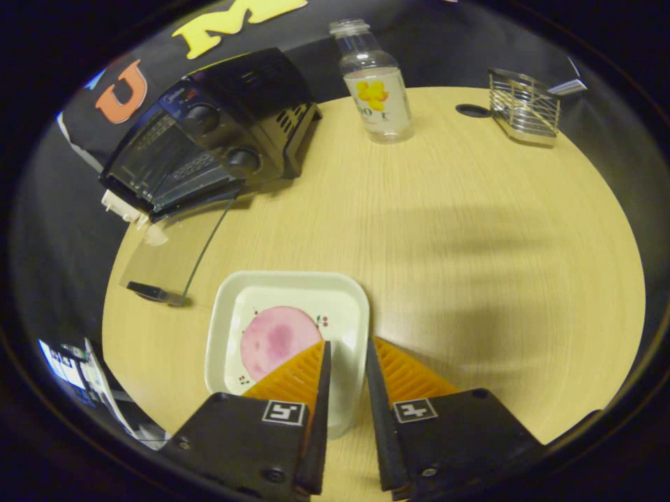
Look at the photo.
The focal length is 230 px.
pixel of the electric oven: (209, 132)
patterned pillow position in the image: not in this picture
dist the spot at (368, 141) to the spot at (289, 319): 24.4 cm
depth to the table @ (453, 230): 15.7 cm
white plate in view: true
